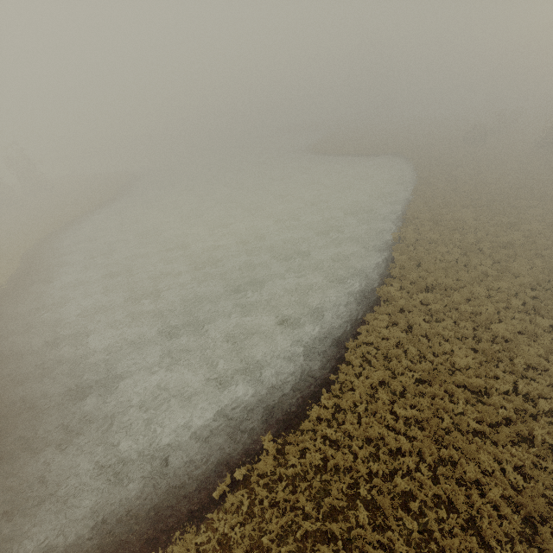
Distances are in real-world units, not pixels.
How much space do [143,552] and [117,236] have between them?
27548 mm

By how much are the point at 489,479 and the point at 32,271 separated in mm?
33114

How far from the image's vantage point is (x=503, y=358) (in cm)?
1248

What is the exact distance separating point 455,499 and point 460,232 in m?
18.5

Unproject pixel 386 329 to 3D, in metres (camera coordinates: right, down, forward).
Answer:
(5.85, 2.82, 14.68)

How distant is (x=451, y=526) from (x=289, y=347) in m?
8.66

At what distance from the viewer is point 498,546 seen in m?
7.41

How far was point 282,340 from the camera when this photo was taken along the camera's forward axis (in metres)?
15.1

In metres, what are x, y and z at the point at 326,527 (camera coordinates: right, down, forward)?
(1.50, 7.57, 8.34)

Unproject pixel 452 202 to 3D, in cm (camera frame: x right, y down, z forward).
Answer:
(1649, -693, 2594)

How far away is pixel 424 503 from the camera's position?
8727 millimetres

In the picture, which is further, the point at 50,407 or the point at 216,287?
the point at 216,287

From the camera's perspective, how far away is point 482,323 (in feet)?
45.8

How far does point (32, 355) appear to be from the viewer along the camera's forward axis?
1603cm

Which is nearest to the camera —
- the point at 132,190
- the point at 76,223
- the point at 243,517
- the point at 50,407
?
the point at 243,517

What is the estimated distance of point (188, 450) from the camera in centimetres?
1091

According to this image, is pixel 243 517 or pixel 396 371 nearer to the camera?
pixel 243 517

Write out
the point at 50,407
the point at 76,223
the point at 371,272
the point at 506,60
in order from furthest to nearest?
the point at 506,60, the point at 76,223, the point at 371,272, the point at 50,407

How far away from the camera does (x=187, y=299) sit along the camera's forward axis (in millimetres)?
19141

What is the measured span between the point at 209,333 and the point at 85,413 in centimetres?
667

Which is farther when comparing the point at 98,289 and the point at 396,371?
the point at 98,289
